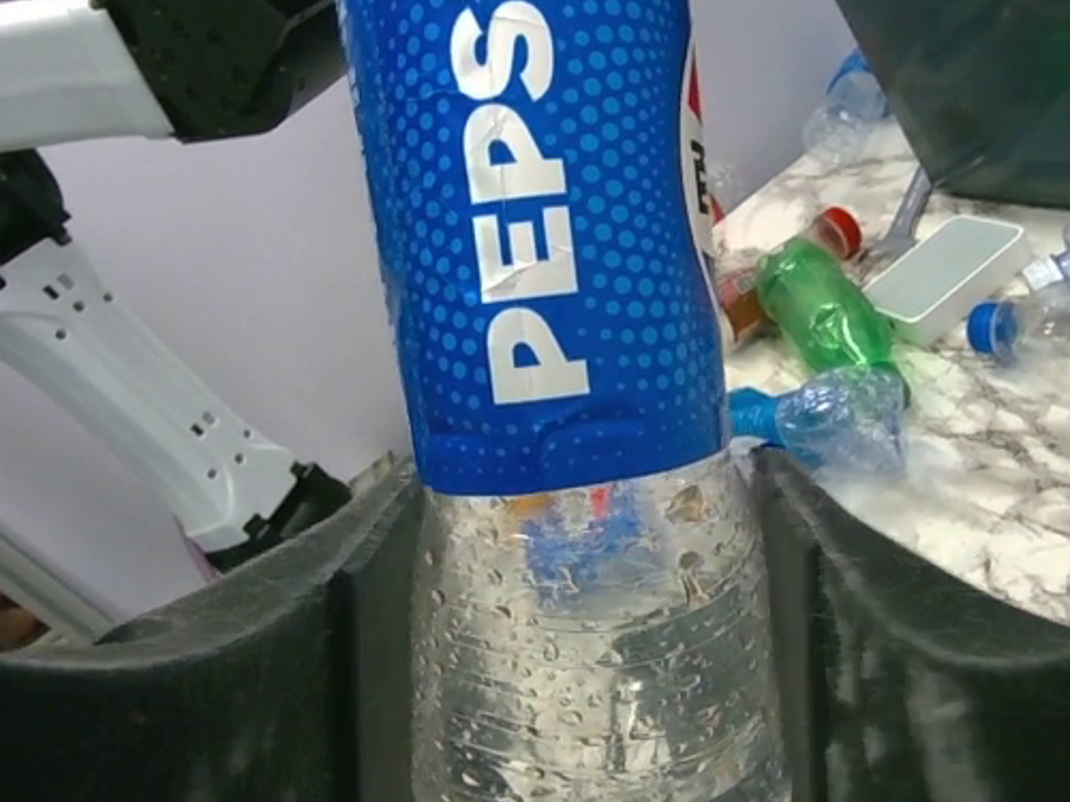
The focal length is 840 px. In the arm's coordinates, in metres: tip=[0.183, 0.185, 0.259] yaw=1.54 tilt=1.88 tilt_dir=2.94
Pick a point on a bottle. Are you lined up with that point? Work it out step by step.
Bottle: pixel (591, 659)
Going straight down, the gripper lands: below the image
Gap right in the image ≈ -0.001 m
Gap up in the image ≈ -0.045 m, after correcting for the viewing angle (in raw pixels, the point is above the landing spot)
Image right, in the arm's axes = (cos(yaw), sin(yaw)) = (cos(1.54), sin(1.54)) = (0.031, 1.000)
Image up, in the arm's axes = (-sin(yaw), cos(yaw)) = (-1.000, 0.031)
Move = gap right · image right + gap up · image up = -0.001 · (0.031, 1.000) + (-0.045) · (-1.000, 0.031) = (0.045, -0.002) m
New position = tip + move = (0.183, 0.185) + (0.045, -0.002) = (0.228, 0.183) m
Distance to move = √(0.045² + (-0.002)²) = 0.045 m
Lined up (within 0.02 m)? 0.045 ≥ 0.02, so no
